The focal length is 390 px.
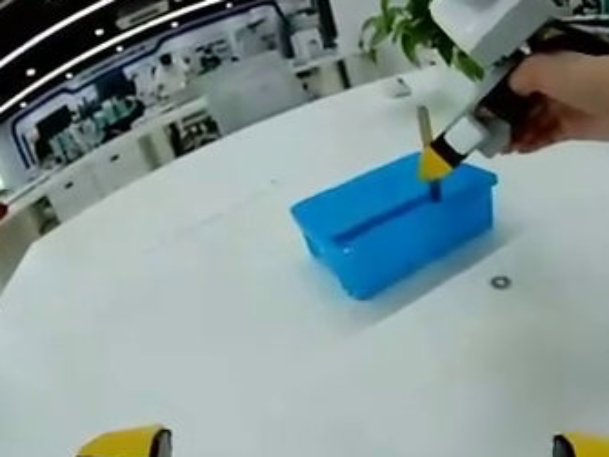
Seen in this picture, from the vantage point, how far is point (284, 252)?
0.42m

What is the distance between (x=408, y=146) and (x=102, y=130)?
17.287ft

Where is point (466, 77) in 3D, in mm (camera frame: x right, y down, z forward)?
(318, -313, 686)

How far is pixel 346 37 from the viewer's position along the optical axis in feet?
11.14

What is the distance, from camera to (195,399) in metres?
0.28

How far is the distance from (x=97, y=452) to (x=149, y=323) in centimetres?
32.7

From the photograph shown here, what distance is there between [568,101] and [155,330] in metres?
0.42

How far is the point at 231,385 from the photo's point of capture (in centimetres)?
27.8

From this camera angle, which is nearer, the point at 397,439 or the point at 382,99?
the point at 397,439

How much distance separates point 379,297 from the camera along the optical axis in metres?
0.31

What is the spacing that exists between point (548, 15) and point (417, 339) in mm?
238

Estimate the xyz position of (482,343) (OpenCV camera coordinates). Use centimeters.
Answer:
(11.9, 7.8, 23.2)

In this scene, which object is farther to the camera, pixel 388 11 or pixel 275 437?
pixel 388 11

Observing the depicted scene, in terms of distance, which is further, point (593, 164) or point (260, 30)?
point (260, 30)

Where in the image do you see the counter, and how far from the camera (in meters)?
[308,394], 0.248 meters

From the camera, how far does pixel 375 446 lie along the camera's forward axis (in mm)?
196

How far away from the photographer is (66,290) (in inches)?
21.95

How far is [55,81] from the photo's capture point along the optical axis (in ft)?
14.13
